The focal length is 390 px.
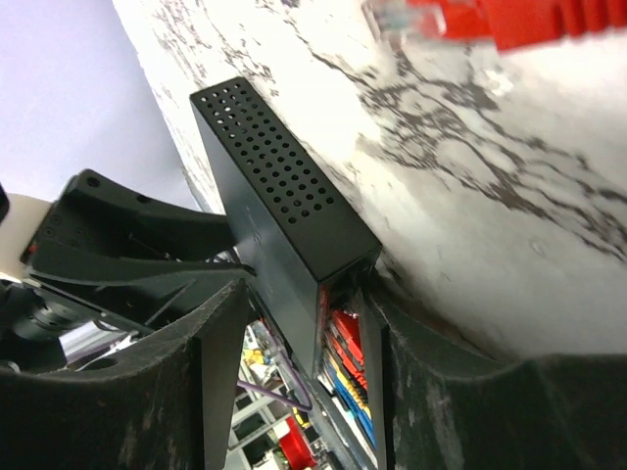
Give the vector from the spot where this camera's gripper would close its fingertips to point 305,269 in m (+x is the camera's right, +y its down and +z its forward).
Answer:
(0.002, -0.009, -0.025)

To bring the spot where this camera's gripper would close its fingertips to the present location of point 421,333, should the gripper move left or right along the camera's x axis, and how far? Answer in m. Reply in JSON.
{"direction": "right", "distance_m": 0.031}

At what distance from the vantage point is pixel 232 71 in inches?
6.85

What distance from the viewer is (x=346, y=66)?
0.094 metres

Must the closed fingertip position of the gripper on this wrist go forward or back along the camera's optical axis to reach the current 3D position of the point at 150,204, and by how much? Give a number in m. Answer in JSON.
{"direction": "forward", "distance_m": 0.112}

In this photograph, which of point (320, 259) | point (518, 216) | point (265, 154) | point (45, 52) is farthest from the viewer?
point (45, 52)

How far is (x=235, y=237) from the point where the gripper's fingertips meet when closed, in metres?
0.100

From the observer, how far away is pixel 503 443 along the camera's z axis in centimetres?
4.1

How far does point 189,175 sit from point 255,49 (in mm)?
532

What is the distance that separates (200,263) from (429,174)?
0.589 feet

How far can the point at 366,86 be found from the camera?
0.297ft

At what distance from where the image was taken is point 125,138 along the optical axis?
59.5 centimetres

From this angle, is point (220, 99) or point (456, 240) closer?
point (456, 240)

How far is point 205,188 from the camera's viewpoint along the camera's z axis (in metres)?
0.518

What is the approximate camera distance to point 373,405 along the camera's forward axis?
10.9 centimetres

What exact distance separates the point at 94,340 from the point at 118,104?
0.333 m

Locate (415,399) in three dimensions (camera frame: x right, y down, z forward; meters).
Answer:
(0.016, 0.027, 0.063)

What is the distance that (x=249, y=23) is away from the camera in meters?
0.133

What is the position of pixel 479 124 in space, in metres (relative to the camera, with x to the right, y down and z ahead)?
(0.029, -0.020, 0.067)

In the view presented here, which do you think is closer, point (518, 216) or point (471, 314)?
point (518, 216)

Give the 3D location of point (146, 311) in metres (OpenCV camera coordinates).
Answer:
(-0.109, 0.047, 0.244)

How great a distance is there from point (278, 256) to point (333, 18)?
8.7cm

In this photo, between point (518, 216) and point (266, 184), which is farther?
point (266, 184)

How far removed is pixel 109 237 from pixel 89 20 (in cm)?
37.6

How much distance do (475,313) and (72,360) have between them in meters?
0.528

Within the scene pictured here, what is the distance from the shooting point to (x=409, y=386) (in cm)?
6.8

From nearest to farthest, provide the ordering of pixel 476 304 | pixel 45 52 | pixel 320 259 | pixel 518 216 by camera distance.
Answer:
pixel 518 216, pixel 476 304, pixel 320 259, pixel 45 52
